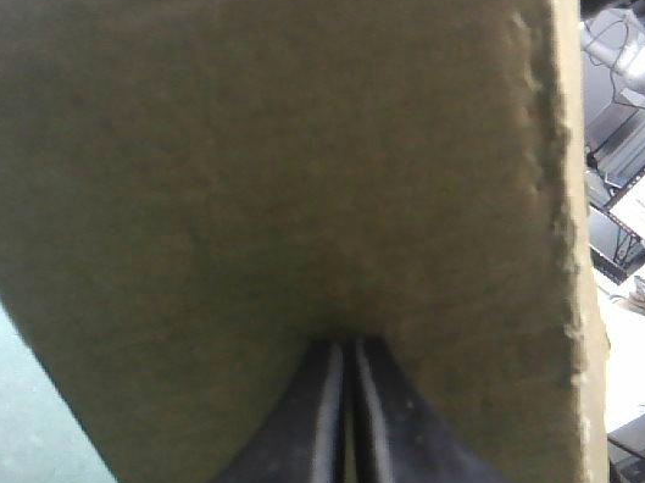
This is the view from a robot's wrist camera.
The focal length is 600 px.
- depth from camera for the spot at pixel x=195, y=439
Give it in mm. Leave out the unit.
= 130
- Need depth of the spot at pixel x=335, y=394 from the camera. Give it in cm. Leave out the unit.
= 9.6
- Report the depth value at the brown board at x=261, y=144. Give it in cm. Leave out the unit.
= 10.0
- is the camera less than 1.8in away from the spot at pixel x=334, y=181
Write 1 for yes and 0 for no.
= 0
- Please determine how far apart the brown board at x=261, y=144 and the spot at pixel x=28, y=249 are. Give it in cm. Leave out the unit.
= 4.7
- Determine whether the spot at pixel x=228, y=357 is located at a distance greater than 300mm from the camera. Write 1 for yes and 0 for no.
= 0
